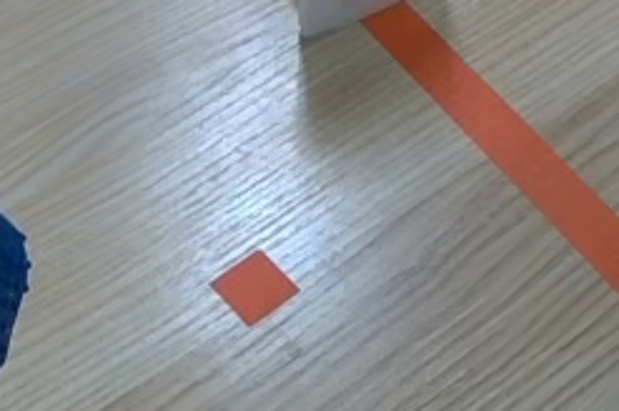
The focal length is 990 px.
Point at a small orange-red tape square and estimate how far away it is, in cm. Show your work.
Location: (256, 286)
Endpoints: (235, 265), (275, 310)
Apparent size = √((275 - 235)² + (310 - 265)²) = 60 px
Actual size ≈ 1.9 cm
Distance = focal length · actual size / apparent size = 990 · 1.9 / 60 = 31.4 cm
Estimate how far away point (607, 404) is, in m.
0.295
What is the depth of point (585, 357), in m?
0.302
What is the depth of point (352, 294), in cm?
31.1
